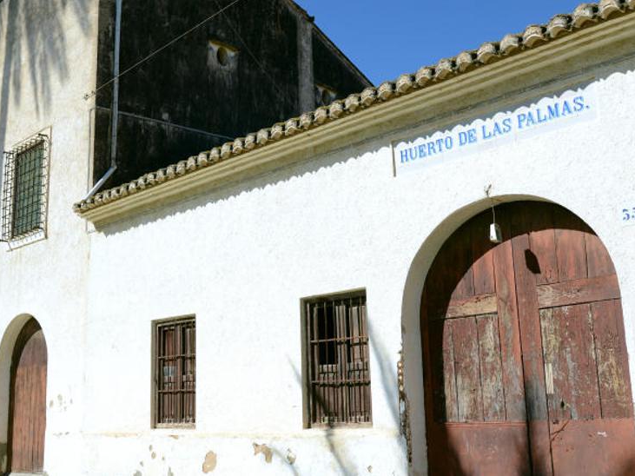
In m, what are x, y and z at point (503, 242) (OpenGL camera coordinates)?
(1.59, -0.04, -7.42)

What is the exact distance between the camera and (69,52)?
12929 mm

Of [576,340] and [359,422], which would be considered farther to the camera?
[359,422]

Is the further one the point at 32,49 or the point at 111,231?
the point at 32,49

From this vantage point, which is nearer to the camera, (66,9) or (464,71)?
(464,71)

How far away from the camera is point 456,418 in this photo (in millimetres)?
7597

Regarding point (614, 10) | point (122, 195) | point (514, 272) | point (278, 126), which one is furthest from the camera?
point (122, 195)

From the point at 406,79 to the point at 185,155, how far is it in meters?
6.03

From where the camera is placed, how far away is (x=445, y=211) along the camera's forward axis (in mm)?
7466

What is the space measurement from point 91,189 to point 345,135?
4624 mm

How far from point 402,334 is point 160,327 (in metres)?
3.81

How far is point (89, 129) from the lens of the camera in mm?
11895

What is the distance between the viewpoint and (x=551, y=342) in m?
7.00

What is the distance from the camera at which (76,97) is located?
40.7ft

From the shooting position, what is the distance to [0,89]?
14.4 meters

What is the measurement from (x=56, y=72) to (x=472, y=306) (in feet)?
27.6

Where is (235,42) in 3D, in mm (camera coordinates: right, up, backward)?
(-1357, 3253, -14122)

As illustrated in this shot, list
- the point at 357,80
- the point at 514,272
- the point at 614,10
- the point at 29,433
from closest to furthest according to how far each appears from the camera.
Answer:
the point at 614,10
the point at 514,272
the point at 29,433
the point at 357,80

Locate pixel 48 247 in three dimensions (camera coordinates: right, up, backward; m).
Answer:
(-3.95, -0.13, -12.36)

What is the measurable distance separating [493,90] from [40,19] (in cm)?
921

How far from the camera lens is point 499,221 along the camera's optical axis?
743 centimetres

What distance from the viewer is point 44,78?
13.4 m

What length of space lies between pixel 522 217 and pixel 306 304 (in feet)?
8.02
